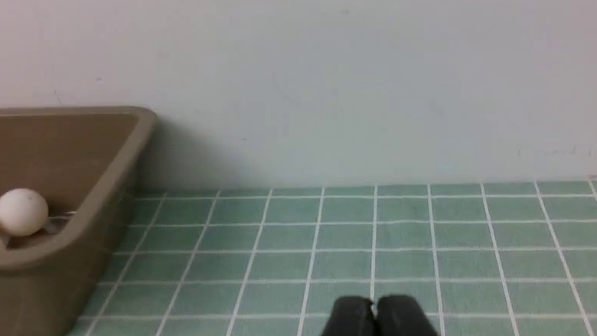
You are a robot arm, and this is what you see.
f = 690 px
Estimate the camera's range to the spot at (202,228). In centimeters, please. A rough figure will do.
59 cm

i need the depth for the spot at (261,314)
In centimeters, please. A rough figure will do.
49 cm

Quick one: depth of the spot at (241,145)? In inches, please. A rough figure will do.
25 in

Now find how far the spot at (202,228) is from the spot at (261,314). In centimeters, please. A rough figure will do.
13 cm

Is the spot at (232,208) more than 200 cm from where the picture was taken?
no

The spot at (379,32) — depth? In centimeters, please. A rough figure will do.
57 cm

